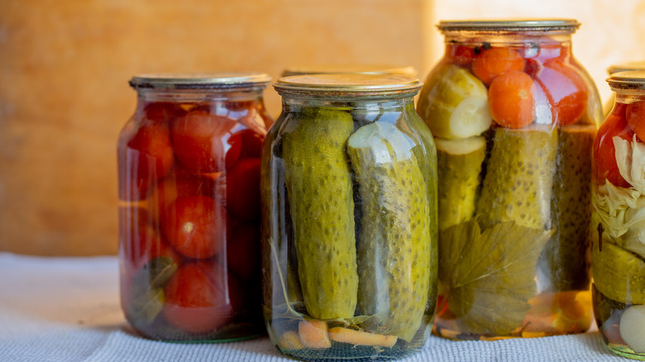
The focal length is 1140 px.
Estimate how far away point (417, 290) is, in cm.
68.2
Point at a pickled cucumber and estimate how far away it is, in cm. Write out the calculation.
Location: (392, 228)
Endpoints: (380, 122), (403, 339)
Span in pixels = √((403 − 380)² + (339 − 122)²) = 218 px
Physical span ≈ 12.8 cm
Depth = focal length × physical span / span in pixels = 1140 × 12.8 / 218 = 66.9 cm
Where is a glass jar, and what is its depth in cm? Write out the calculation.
Location: (511, 178)
Endpoints: (508, 22), (513, 335)
Span in pixels = √((513 − 508)² + (335 − 22)²) = 313 px
Physical span ≈ 19.6 cm
Depth = focal length × physical span / span in pixels = 1140 × 19.6 / 313 = 71.4 cm
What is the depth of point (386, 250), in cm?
66.7
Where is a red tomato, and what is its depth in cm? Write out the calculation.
Location: (609, 149)
Endpoints: (603, 183), (617, 103)
Span in pixels = √((617 − 603)² + (183 − 103)²) = 81 px
Physical span ≈ 4.9 cm
Depth = focal length × physical span / span in pixels = 1140 × 4.9 / 81 = 69.0 cm
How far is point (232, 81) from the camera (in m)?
0.729
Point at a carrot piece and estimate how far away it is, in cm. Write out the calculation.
Location: (360, 337)
Endpoints: (329, 333), (395, 342)
Span in pixels = √((395 − 329)² + (342 − 333)²) = 67 px
Physical span ≈ 3.9 cm
Depth = focal length × physical span / span in pixels = 1140 × 3.9 / 67 = 66.4 cm
